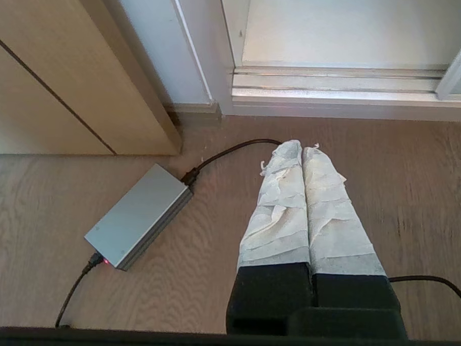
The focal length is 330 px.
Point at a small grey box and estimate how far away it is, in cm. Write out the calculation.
Location: (125, 230)
Edge pixels: (103, 255), (176, 179)
Span in pixels = sqrt((176 - 103)^2 + (255 - 179)^2) = 105 px
Real span: about 20.6 cm
Depth = focal length * real span / span in pixels = 330 * 20.6 / 105 = 64.7 cm
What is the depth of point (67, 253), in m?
0.720
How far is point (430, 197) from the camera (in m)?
0.741
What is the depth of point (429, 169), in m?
0.770
